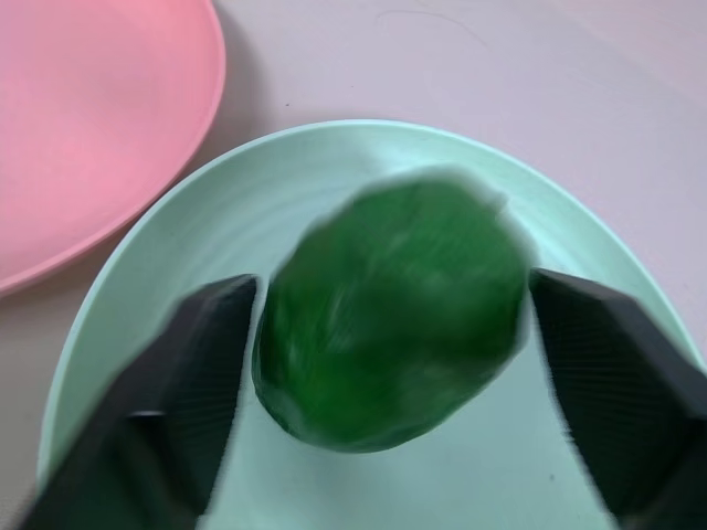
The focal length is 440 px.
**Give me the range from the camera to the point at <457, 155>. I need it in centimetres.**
17.0 centimetres.

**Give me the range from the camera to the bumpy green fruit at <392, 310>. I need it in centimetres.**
8.0 centimetres.

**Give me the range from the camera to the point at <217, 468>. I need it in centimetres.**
7.3 centimetres.

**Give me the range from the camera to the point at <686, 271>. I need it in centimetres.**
19.8 centimetres.

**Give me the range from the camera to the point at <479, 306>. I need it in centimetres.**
8.4 centimetres.

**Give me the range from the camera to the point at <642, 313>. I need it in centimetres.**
7.2 centimetres.

